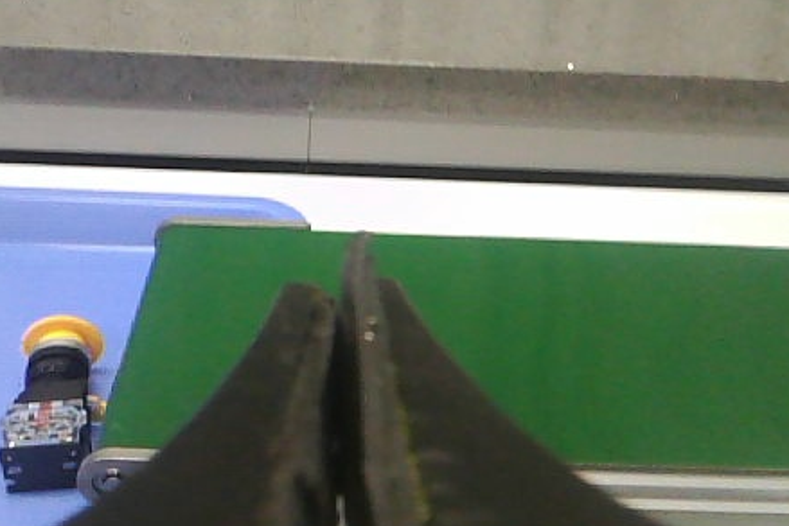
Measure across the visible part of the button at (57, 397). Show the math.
Real size ≈ 8.2 cm
Edge pixels: (32, 491), (79, 318)
Size in pixels = √((79 - 32)² + (491 - 318)²) = 179 px
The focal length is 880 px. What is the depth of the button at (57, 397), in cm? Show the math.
Depth = focal length · real size / size in pixels = 880 · 8.2 / 179 = 40.3 cm
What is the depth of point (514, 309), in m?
0.408
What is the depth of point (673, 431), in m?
0.346
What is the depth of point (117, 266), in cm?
52.8
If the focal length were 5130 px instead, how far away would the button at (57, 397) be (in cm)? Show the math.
Depth = focal length · real size / size in pixels = 5130 · 8.2 / 179 = 235.0 cm
